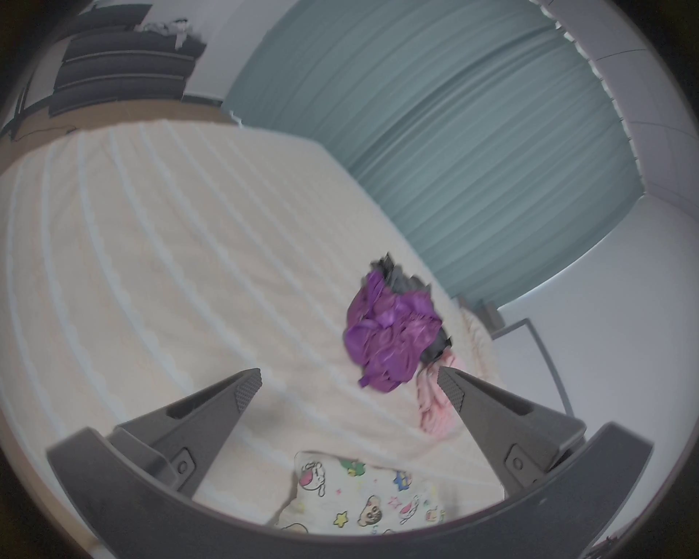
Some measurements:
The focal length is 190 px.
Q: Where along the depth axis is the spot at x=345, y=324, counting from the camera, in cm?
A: 37.3 cm
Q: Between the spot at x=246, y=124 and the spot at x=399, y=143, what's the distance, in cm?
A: 141.2 cm
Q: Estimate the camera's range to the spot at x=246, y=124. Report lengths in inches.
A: 51.7 in
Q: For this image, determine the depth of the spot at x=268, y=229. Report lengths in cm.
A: 35.2 cm
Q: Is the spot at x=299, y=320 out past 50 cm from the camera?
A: no
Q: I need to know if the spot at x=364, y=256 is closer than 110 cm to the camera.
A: yes
